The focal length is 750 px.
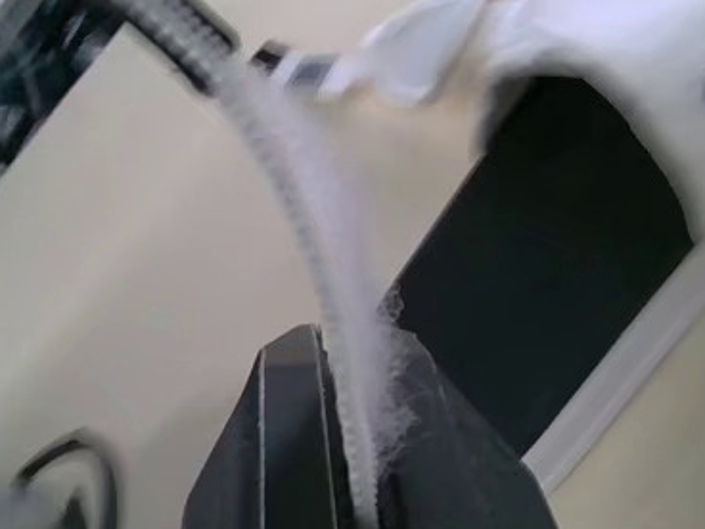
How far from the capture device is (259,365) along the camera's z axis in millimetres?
78

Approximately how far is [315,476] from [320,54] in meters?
0.397

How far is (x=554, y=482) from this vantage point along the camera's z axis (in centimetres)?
21.6

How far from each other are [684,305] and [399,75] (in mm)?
196

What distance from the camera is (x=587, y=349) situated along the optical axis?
21.8cm

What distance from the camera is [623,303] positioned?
219 millimetres

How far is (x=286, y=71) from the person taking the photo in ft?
1.467

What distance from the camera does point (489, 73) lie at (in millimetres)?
262

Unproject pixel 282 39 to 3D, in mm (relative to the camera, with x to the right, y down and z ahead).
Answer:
(-46, -143, 475)

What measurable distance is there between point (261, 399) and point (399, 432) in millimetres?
14

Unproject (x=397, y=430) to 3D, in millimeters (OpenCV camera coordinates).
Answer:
(4, 15, 68)

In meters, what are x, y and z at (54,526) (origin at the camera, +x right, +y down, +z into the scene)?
(-0.106, 0.093, 0.250)

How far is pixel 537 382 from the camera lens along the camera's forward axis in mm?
221

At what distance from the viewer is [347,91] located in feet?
1.293

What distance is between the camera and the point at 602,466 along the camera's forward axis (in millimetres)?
211
